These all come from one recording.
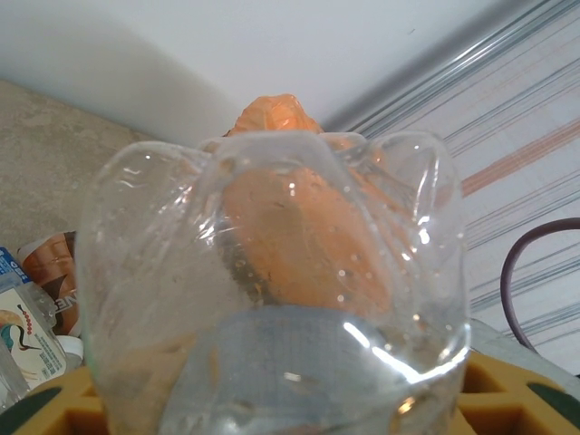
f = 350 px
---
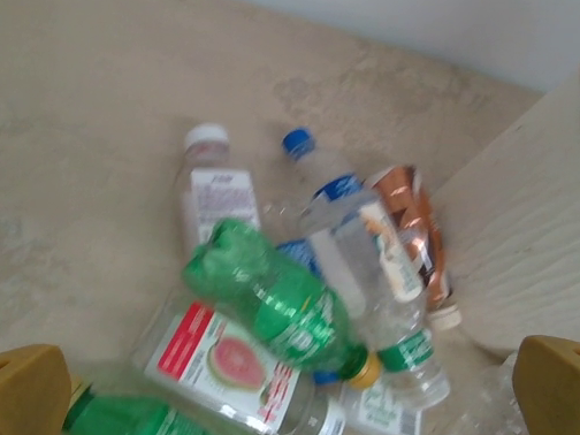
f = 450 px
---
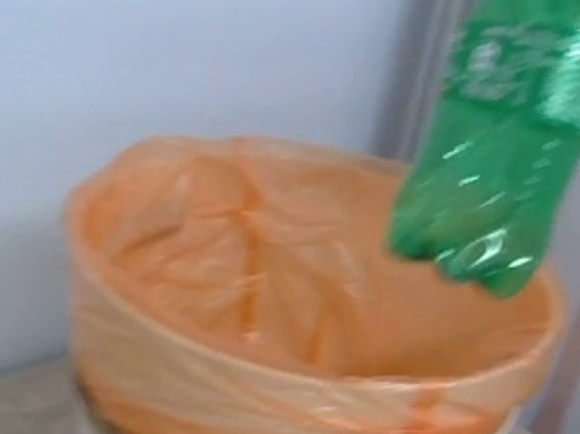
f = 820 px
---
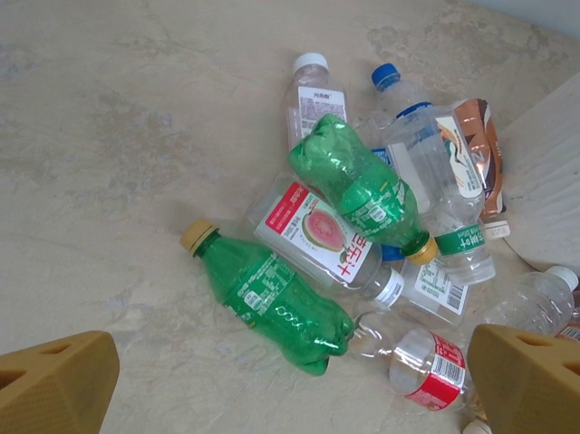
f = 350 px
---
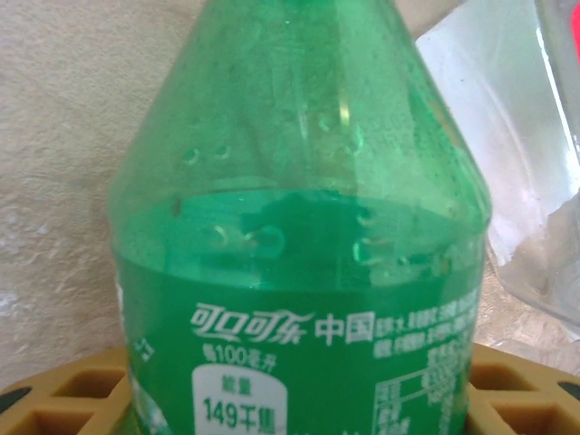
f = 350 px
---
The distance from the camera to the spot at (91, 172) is 0.08m.
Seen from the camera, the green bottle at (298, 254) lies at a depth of 0.05m.
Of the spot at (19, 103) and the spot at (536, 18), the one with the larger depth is the spot at (536, 18).
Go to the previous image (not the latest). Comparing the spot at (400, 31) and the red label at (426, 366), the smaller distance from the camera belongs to the red label at (426, 366).
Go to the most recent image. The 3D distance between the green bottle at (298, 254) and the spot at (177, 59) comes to 0.06m.
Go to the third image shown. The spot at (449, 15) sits 0.91m from the camera.
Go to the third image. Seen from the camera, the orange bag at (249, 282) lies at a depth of 0.58m.
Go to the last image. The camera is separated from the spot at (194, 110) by 0.08m.
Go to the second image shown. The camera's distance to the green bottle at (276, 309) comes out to 0.29m.
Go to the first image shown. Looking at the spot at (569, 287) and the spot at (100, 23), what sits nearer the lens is the spot at (100, 23).
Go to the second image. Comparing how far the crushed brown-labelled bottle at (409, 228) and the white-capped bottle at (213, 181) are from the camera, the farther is the crushed brown-labelled bottle.
